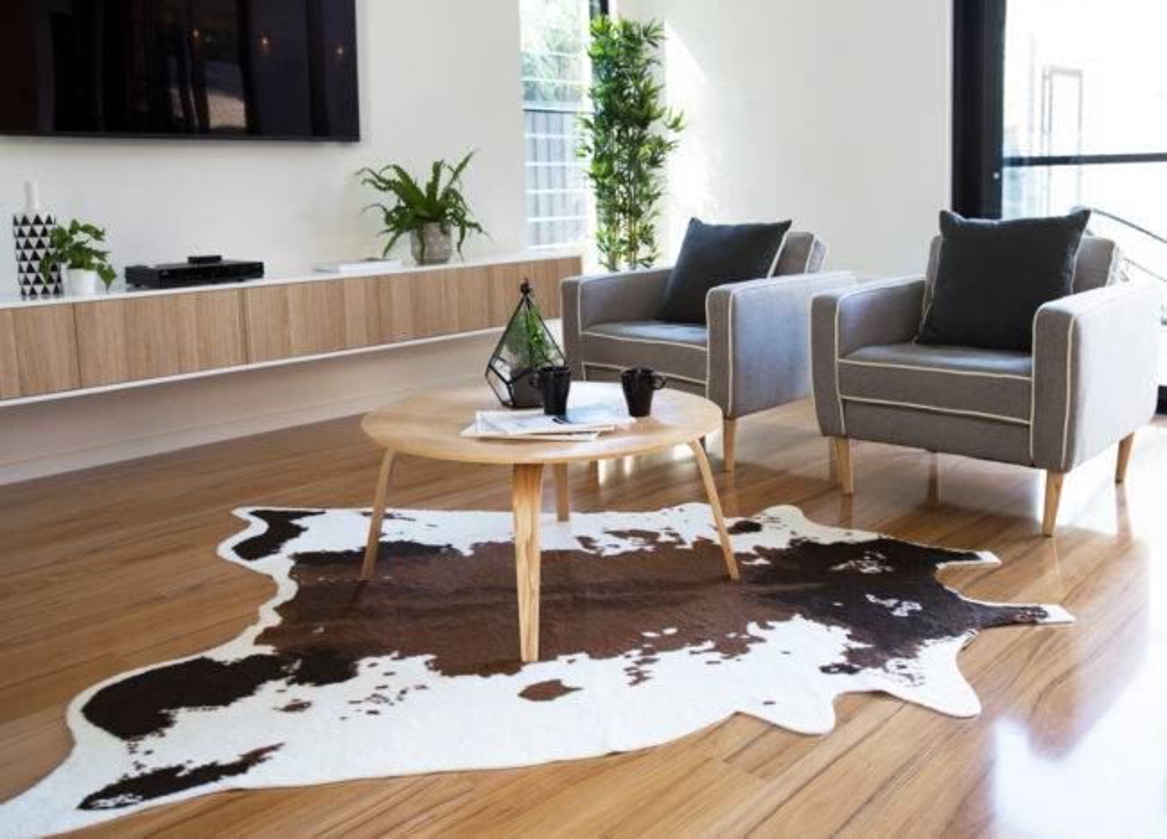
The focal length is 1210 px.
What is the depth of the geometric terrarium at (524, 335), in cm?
294.1
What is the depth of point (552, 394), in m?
2.783
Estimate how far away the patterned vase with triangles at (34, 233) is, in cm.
389.3
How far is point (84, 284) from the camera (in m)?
3.910
